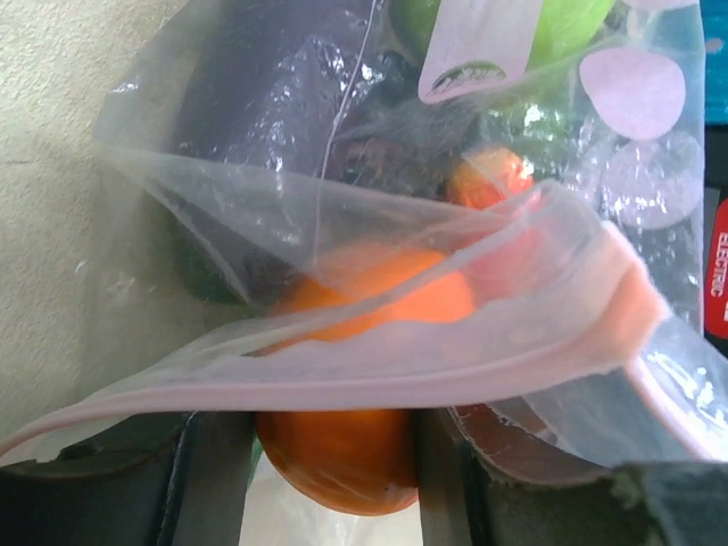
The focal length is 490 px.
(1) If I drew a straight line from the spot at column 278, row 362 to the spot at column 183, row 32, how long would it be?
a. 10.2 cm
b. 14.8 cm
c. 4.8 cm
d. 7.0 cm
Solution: a
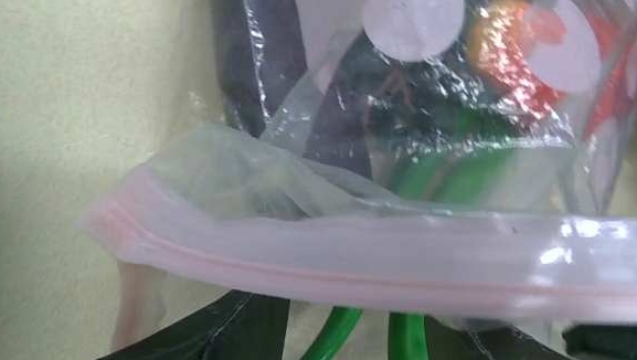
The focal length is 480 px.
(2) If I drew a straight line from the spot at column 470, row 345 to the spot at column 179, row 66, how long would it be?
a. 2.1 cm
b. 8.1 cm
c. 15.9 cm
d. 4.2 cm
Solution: c
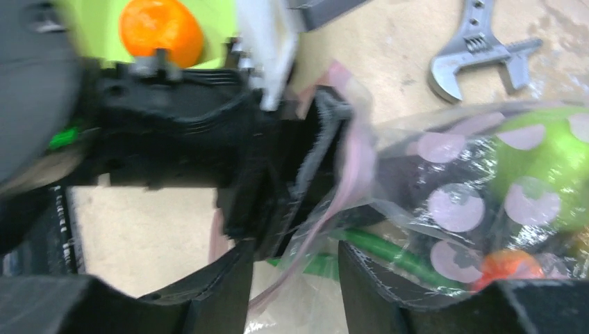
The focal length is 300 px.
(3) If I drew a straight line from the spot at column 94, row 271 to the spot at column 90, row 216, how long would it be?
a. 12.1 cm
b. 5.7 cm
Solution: b
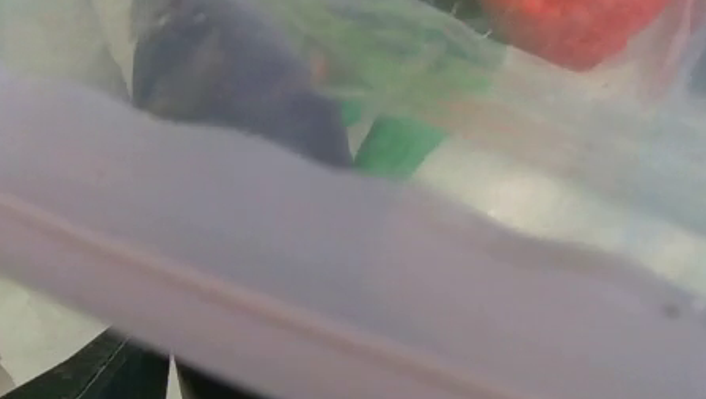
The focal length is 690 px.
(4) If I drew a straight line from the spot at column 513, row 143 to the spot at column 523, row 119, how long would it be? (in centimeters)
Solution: 1.0 cm
